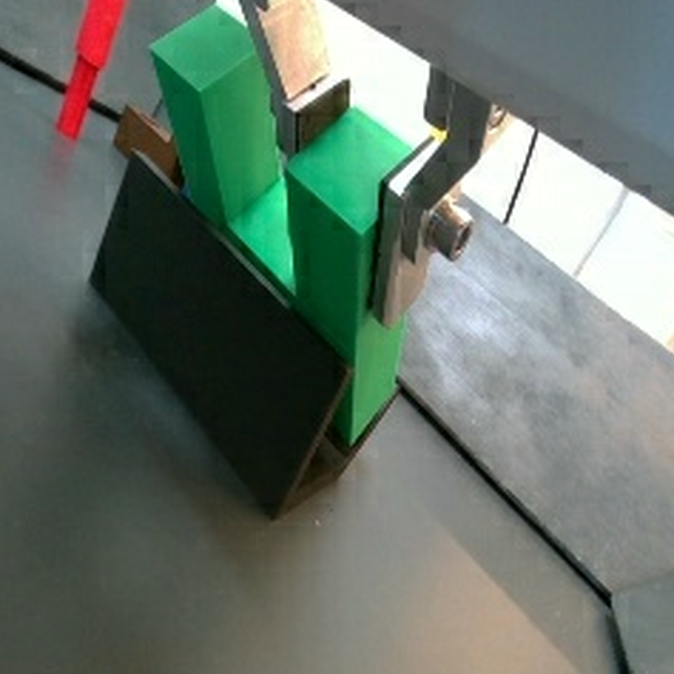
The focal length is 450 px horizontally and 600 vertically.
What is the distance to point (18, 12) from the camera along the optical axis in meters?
0.371

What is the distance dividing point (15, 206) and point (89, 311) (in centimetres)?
6.7

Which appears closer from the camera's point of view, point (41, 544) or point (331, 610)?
point (41, 544)

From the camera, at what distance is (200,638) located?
10.5 centimetres

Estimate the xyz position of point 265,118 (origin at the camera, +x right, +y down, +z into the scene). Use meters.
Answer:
(-0.028, -0.064, 0.174)

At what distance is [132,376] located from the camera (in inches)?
6.46

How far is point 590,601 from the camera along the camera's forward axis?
29.1 centimetres

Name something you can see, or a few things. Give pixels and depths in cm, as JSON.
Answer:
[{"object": "red peg", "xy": [89, 61], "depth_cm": 31.1}, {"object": "fixture", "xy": [220, 351], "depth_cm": 16.4}]

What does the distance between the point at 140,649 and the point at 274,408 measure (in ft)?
0.236

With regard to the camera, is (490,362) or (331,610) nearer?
(331,610)

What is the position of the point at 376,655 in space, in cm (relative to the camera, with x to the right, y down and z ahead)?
(1.2, 7.5, 13.7)

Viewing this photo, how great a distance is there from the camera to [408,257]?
0.117m

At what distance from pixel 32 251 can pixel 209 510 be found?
12.1 centimetres

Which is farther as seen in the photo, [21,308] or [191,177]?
[191,177]

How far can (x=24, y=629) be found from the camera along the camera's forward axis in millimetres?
83

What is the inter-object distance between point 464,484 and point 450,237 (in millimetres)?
227

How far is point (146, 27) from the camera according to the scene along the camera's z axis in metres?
0.495

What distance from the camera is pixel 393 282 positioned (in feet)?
0.406
